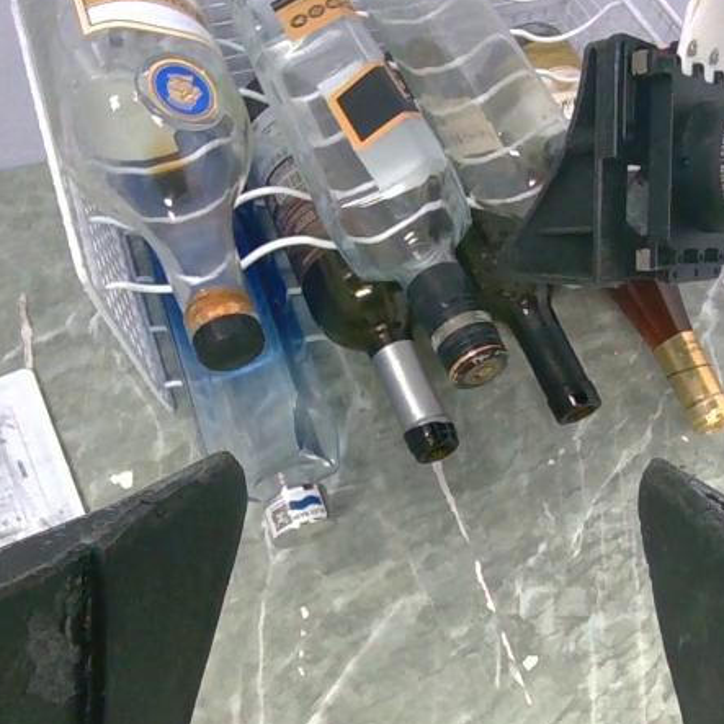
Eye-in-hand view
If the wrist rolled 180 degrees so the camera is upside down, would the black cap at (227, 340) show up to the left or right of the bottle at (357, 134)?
Right
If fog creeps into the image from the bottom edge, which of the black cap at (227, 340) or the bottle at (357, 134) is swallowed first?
The black cap
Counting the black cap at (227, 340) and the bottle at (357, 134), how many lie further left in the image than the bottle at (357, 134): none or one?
One
